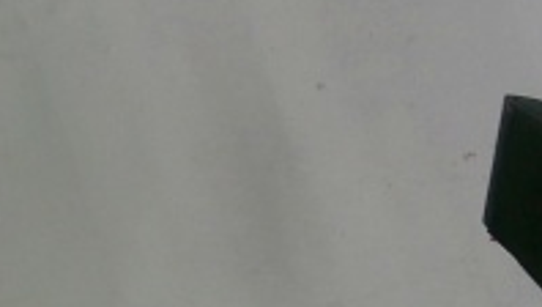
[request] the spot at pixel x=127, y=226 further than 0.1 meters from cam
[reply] Yes
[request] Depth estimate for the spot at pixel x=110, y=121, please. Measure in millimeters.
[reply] 207 millimeters, roughly.
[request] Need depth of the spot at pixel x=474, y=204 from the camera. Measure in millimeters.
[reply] Approximately 224 millimeters.
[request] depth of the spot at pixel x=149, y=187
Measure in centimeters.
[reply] Maybe 21.2 centimeters.
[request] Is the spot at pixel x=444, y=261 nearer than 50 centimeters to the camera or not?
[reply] Yes
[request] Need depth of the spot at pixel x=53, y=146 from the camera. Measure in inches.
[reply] The spot at pixel x=53, y=146 sits about 8.1 inches away.
